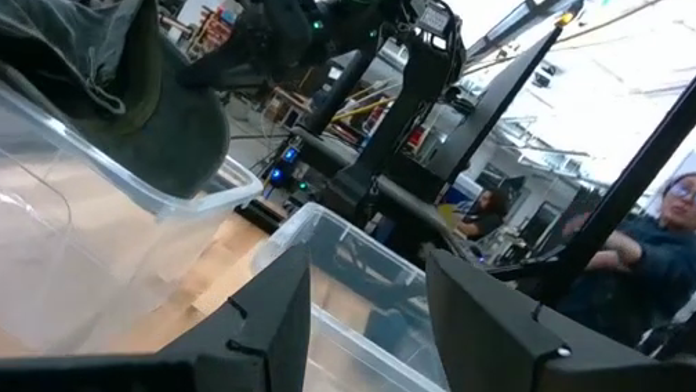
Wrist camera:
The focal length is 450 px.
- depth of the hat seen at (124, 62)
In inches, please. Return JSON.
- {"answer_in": 13.9}
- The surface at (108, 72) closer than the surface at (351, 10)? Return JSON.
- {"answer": true}
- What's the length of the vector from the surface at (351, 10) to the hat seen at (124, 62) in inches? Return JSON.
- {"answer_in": 8.2}
